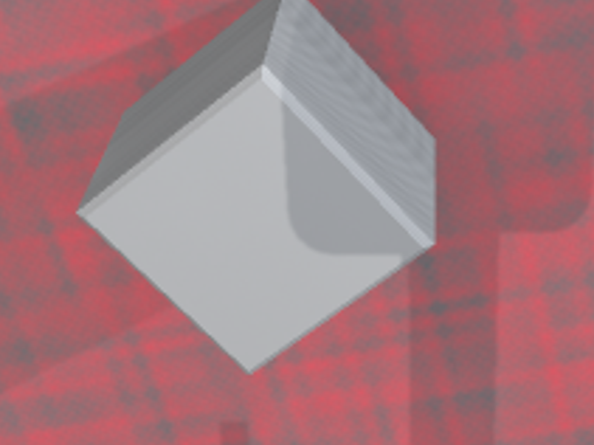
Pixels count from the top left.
### Tell me whether pixel column 446, row 60 is closer to the camera than pixel column 339, row 167.
1. No 2. Yes
1

### Estimate the distance from the camera to pixel column 77, row 235.
1. 16.1cm 2. 24.4cm
2

### Guess how far pixel column 420, row 15 is from the lens.
1. 21.8cm 2. 12.2cm
1

### In this picture, how far from the camera is pixel column 29, row 125?
1. 15.1cm 2. 9.8cm 3. 23.4cm
3

### Estimate how far pixel column 446, row 60 lies from pixel column 77, row 235 in the physical scene.
1. 7.1cm 2. 13.2cm
1

